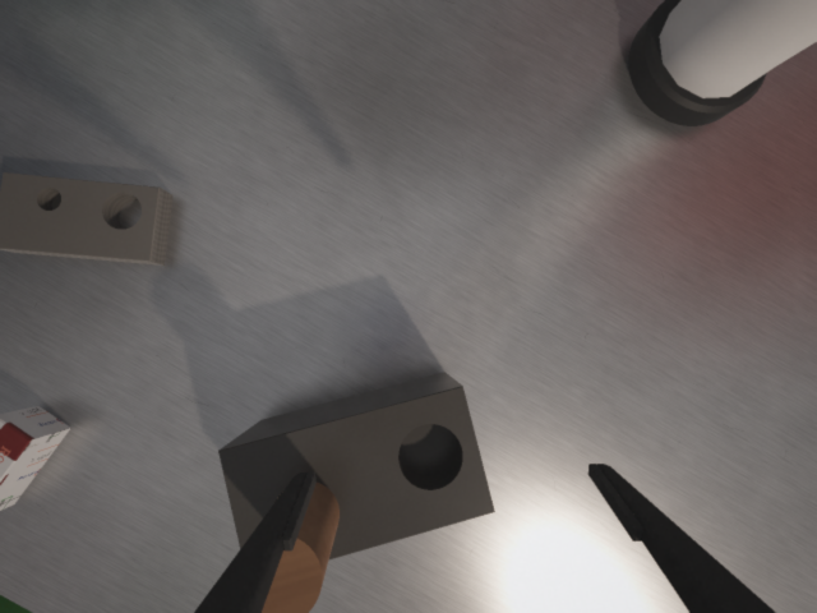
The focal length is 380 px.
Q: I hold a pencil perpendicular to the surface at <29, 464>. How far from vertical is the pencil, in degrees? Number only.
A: 90
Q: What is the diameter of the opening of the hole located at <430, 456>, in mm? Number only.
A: 33
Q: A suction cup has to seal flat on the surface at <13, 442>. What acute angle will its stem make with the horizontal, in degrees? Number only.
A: 90
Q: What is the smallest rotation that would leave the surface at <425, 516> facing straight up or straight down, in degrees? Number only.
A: 0
